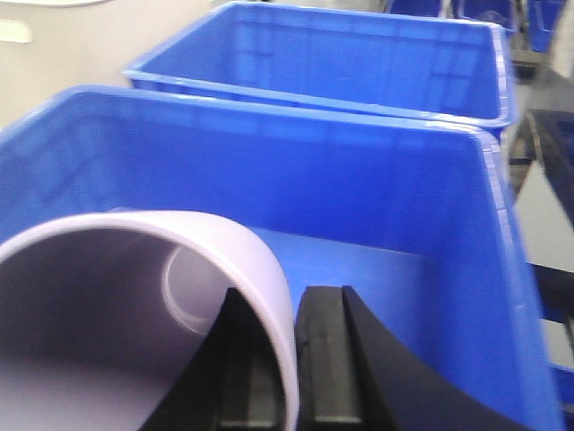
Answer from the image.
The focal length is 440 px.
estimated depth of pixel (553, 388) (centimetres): 20.6
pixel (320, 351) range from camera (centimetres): 8.6
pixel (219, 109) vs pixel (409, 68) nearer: pixel (219, 109)
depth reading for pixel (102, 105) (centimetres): 46.4
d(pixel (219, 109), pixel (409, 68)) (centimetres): 38.2
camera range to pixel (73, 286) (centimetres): 13.1
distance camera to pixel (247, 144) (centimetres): 45.0
